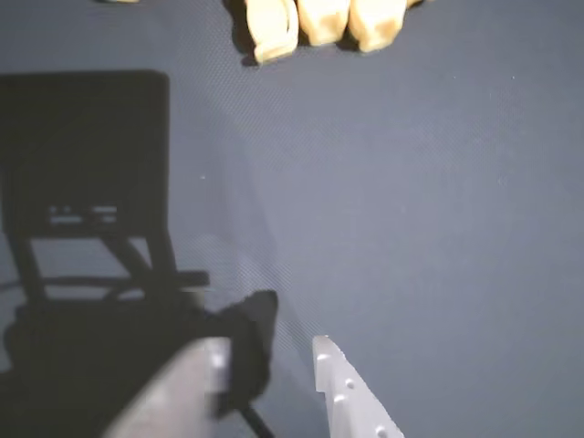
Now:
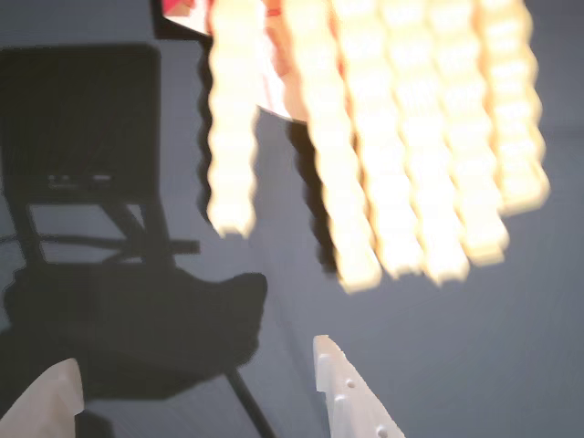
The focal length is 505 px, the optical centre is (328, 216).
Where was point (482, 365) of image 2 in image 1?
[418, 165]
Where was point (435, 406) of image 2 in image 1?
[367, 223]
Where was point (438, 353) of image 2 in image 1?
[360, 146]
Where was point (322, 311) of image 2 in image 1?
[220, 95]
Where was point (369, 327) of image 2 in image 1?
[273, 111]
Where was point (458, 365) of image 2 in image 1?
[388, 164]
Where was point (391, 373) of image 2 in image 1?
[304, 173]
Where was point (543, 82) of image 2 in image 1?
out of view
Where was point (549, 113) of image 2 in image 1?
out of view
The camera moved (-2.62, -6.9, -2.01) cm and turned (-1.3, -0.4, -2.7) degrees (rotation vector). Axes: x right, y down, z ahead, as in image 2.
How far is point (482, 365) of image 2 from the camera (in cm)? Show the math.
Match in image 1: (418, 165)
Lens distortion: too large to triangulate
Depth by eye: about 16.2 cm
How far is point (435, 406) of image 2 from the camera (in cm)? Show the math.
Match in image 1: (367, 223)
Lens distortion: too large to triangulate
Depth by eye: about 16.5 cm
